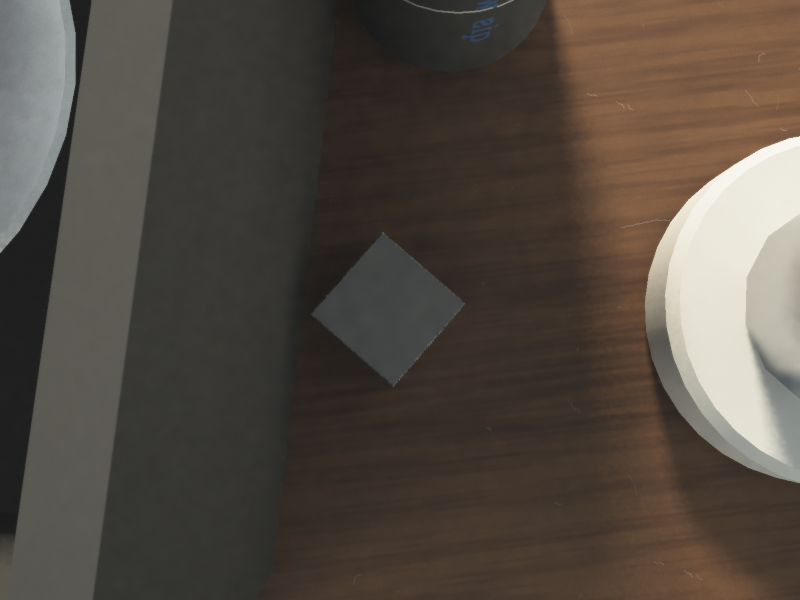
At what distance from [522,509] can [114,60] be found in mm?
257

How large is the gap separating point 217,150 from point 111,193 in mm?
46

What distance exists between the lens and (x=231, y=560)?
24.9cm

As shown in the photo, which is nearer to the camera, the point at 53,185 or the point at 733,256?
the point at 733,256

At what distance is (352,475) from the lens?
350mm

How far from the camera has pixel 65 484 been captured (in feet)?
0.436

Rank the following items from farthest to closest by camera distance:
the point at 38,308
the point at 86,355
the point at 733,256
the point at 38,308, the point at 733,256, the point at 86,355

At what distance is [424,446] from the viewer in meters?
0.351

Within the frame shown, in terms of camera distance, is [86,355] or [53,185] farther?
[53,185]

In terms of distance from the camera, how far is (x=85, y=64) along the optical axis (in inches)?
5.47

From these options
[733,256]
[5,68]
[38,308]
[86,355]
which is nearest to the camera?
[86,355]

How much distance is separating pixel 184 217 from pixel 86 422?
0.043m

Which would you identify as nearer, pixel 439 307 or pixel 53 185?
pixel 439 307

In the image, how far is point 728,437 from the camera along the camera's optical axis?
1.048 ft

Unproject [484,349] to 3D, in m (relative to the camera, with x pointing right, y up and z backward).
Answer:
(0.033, -0.019, -0.355)

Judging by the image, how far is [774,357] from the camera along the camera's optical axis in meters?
0.308

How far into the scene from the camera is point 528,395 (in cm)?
35.3

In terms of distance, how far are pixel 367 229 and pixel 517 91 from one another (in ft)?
0.270

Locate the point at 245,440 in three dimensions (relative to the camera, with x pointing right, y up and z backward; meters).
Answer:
(-0.043, -0.039, -0.251)

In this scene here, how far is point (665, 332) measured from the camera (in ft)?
1.073

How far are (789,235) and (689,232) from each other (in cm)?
3.5

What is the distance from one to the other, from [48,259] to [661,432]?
24.8cm

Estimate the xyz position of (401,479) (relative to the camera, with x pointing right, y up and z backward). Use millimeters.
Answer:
(1, -69, -350)
